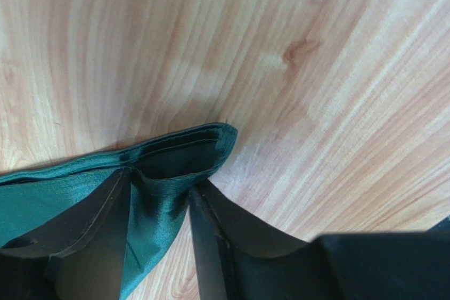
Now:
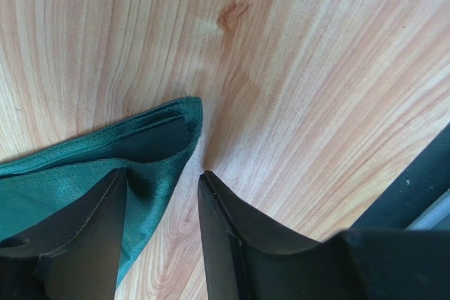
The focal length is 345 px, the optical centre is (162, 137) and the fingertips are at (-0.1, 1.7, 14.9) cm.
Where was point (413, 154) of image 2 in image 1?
out of view
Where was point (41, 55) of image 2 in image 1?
[88, 73]
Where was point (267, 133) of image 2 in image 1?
[316, 166]
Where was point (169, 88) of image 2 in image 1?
[220, 116]
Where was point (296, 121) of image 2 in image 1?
[349, 157]
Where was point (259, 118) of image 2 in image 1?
[310, 151]
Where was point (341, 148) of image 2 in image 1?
[391, 186]
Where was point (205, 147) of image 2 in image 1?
[248, 175]
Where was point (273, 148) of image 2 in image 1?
[320, 181]
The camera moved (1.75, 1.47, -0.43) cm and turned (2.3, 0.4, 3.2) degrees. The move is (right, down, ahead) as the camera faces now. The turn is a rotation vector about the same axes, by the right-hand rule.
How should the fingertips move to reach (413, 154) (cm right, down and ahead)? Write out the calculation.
Same point in image 1: out of view, so can't triangulate
Depth by eye ≈ 13.0 cm
Right of the camera ≈ 9.6 cm
Down from the camera ≈ 0.7 cm
From the fingertips = (right, down, depth) - fingertips = (9.6, 0.7, 13.0) - (-0.1, 1.7, 14.9) = (9.7, -1.0, -1.9) cm
Is that point where the fingertips would close? no
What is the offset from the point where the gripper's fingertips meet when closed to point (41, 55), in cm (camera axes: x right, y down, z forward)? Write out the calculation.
Same point in image 1: (88, 73)
Lens distortion: small
With the camera's turn undone = (88, 73) rotated by (-2.3, -0.4, -3.2) degrees = (83, 91)
Disparity in x = 83 - 41 = 42 px
Pixels from centre = 83 - 162 = -79 px
Depth = (focal length * move right - pixels from centre * move ahead) / disparity = (345 * 1.75 - (-79) * (-0.43)) / 42 = (603.75 - 33.97) / 42 = 569.78 / 42 = 13.6 cm
Right of the camera = (x - centre x) * depth / focal length = (41 - 162) * 13.6 / 345 = -4.8 cm
Down from the camera = (y - centre y) * depth / focal length = (55 - 137) * 13.6 / 345 = -3.2 cm
From the fingertips = (right, down, depth) - fingertips = (-4.8, -3.2, 13.6) - (-0.1, 1.7, 14.9) = (-4.7, -4.9, -1.3) cm
Is that point where the fingertips would close? no
